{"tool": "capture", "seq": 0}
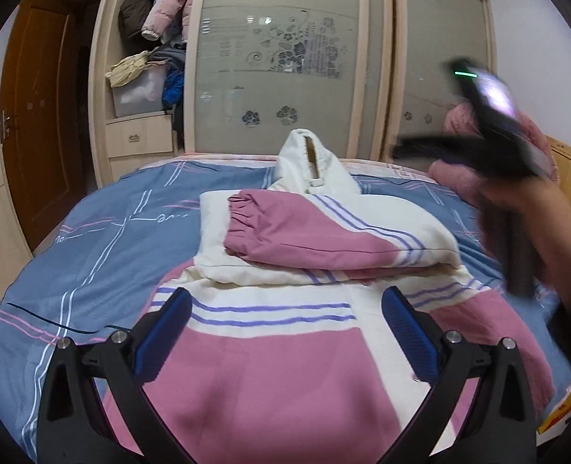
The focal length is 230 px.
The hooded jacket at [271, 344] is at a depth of 23 cm.
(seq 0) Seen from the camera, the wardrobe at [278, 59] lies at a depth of 78 cm.
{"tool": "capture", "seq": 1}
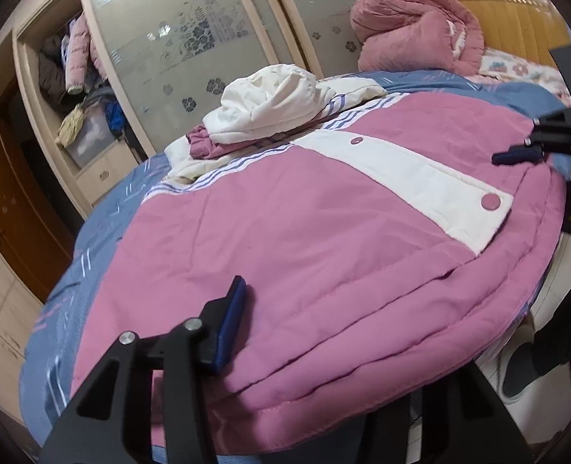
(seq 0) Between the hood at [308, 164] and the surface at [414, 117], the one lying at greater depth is the surface at [414, 117].
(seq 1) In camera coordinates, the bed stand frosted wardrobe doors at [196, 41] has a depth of 76 cm.
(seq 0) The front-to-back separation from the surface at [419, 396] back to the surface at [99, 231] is 20 cm.
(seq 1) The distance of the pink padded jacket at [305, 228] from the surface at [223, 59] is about 116 cm.
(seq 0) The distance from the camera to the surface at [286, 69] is 81 cm.
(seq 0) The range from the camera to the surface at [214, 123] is 91 cm.
